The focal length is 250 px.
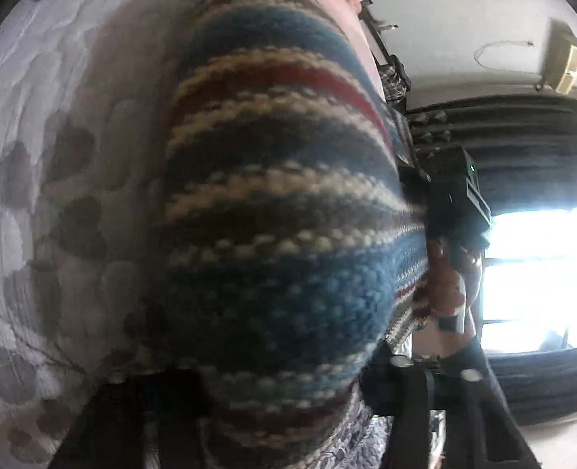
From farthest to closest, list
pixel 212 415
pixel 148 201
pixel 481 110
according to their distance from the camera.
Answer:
pixel 481 110 → pixel 148 201 → pixel 212 415

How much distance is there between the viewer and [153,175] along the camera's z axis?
0.288ft

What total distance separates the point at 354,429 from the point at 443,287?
21.2 cm

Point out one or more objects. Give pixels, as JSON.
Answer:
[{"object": "sunlit window", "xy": [546, 275]}, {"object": "striped knit", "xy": [278, 235]}]

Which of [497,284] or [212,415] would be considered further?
[497,284]

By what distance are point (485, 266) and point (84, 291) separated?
2623 mm

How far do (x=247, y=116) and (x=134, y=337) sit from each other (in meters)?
0.086

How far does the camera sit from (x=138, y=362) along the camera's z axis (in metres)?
0.072

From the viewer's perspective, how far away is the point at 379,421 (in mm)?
324

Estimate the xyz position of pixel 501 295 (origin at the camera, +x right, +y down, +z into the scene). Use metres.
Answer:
(2.092, 0.552, 1.674)

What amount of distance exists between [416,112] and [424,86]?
1.069 ft

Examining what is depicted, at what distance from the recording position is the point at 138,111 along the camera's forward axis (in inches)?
3.15

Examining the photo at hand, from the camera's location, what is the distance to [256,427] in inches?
2.36

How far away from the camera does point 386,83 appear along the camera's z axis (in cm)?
160.6

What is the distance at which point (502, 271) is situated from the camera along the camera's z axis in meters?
1.679

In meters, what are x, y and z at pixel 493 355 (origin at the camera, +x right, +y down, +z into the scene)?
(2.111, 1.200, 1.618)

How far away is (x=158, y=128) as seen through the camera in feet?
0.291

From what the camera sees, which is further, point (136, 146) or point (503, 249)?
point (503, 249)
